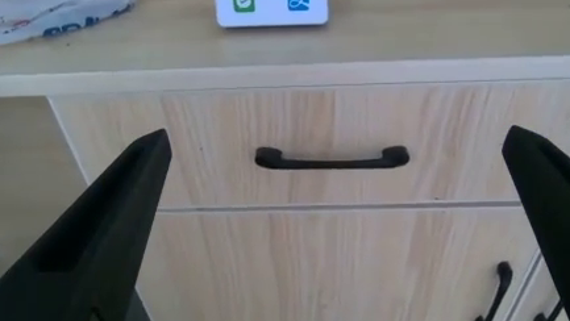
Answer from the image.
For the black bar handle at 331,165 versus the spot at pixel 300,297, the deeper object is the spot at pixel 300,297.
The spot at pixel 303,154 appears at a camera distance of 38.7 centimeters.
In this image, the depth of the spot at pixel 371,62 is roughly 33.4 centimeters.
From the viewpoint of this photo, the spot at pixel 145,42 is 37.9 centimeters away.
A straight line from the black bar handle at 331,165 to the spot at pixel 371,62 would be 9.5 centimeters long.
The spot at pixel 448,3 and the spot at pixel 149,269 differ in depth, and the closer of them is the spot at pixel 448,3.
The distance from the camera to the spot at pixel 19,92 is 35.2 centimeters.
